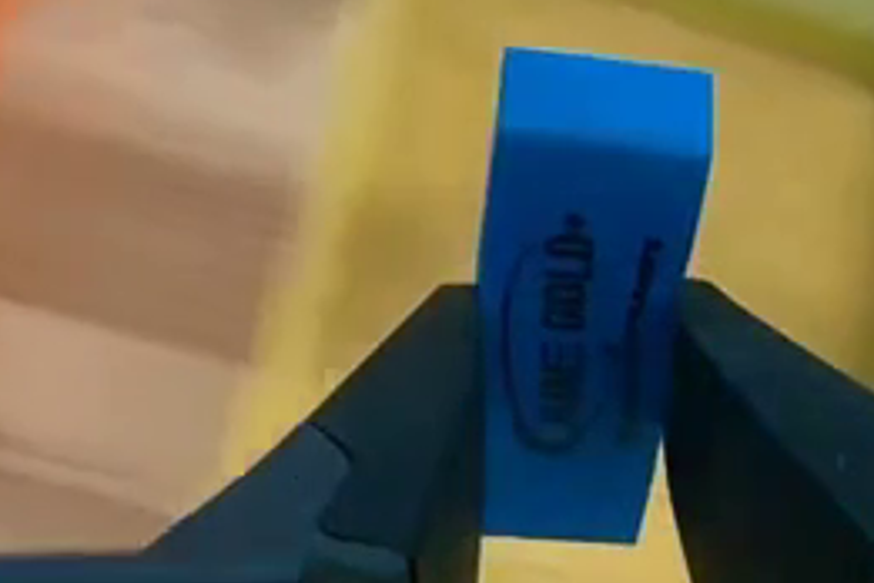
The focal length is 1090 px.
Input: Check whether the width of the blue eraser at pixel (604, 122) is under 2.8 centimeters. Write 1 for yes and 0 for no.
Output: 1
Input: How far from the camera would you say the blue eraser at pixel (604, 122) is?
Output: Roughly 9.0 centimeters
